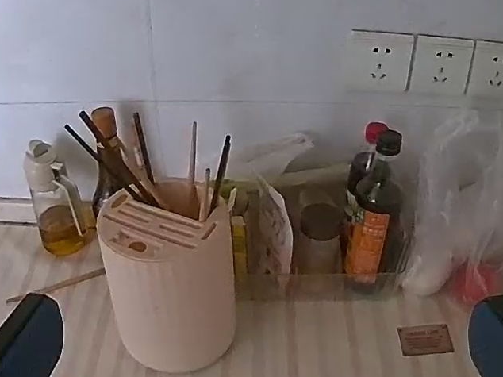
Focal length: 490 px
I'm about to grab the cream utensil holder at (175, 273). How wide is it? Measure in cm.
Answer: 14.7 cm
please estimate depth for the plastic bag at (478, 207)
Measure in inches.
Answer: 24.3 in
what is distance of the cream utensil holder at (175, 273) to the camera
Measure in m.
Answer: 0.494 m
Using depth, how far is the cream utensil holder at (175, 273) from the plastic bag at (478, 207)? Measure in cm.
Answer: 40.3 cm
